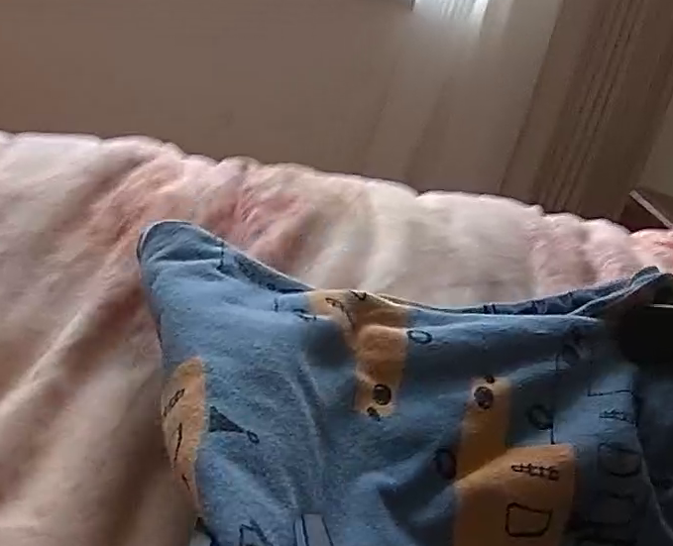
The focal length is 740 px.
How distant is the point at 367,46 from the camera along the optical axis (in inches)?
61.93

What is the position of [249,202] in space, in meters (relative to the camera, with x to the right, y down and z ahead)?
(-0.045, -0.037, 0.384)

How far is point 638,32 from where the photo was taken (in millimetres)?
1528

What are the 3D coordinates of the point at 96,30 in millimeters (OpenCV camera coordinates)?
(-476, -508, 1415)

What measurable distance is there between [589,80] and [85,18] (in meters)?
1.085

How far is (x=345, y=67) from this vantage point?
159.0cm

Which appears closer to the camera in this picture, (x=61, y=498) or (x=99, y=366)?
(x=61, y=498)

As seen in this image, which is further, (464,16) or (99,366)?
(464,16)

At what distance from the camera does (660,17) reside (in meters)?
1.519

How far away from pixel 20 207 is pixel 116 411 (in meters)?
0.124

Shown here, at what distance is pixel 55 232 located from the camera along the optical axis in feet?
1.038

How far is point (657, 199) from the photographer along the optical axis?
1173 millimetres

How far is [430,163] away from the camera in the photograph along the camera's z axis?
5.483ft

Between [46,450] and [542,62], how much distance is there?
1516 mm

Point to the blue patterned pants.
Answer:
(350, 424)

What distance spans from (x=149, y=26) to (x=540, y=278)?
4.103 feet

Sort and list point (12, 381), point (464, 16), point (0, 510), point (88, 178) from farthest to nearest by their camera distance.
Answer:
1. point (464, 16)
2. point (88, 178)
3. point (12, 381)
4. point (0, 510)

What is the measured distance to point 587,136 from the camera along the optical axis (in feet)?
5.360
